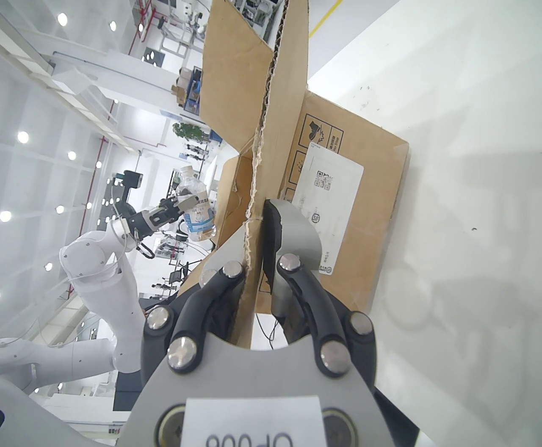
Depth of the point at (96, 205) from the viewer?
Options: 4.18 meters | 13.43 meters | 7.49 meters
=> 7.49 meters
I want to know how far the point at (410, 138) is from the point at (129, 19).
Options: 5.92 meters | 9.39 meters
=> 9.39 meters
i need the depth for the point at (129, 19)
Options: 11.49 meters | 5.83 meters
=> 5.83 meters
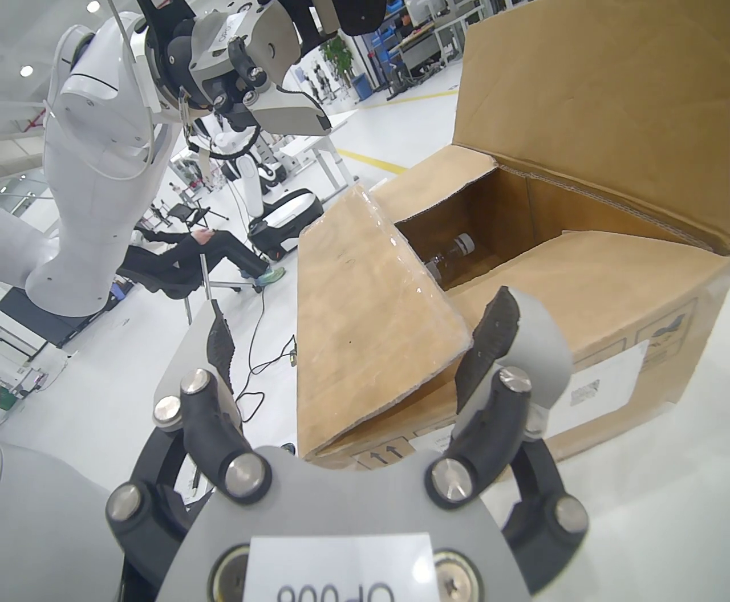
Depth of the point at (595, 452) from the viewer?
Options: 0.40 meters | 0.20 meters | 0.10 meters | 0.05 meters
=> 0.20 meters
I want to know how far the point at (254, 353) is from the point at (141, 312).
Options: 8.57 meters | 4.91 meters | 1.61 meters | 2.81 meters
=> 2.81 meters
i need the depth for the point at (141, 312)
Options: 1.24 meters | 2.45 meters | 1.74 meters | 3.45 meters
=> 3.45 meters
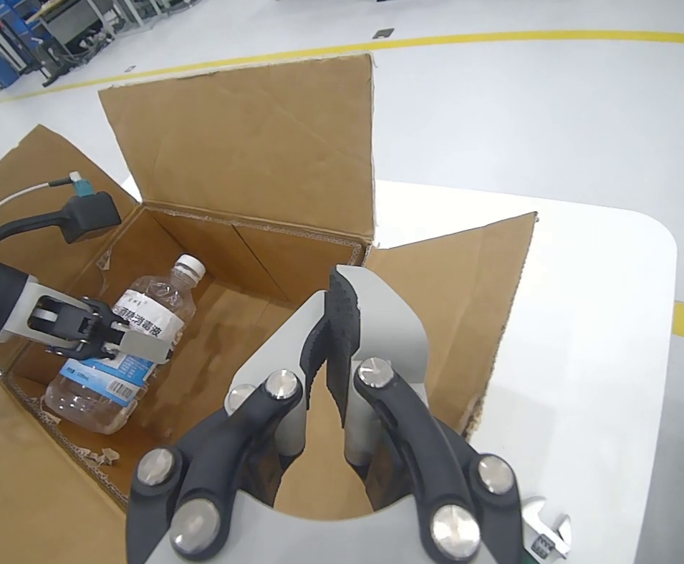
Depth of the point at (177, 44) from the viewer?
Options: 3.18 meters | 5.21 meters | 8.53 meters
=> 3.18 meters
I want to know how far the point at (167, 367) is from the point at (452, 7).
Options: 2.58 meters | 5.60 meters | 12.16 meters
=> 2.58 meters
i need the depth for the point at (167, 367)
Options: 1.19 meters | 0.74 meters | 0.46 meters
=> 0.46 meters
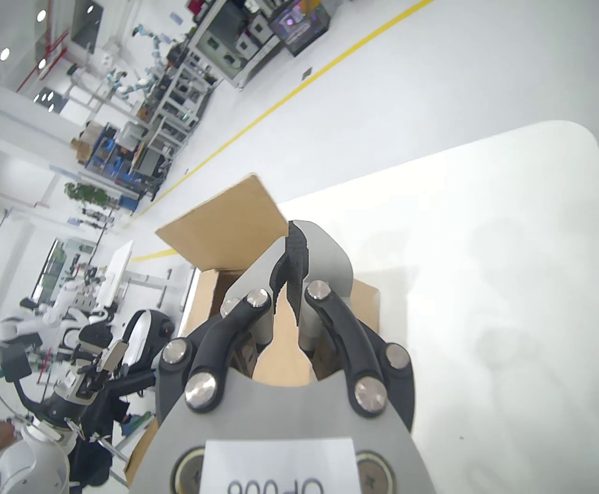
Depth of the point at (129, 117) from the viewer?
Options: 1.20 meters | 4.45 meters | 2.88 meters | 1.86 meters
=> 4.45 meters
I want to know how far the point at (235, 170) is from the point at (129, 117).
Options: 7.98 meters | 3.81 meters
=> 3.81 meters
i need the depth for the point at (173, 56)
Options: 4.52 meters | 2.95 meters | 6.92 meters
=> 4.52 meters
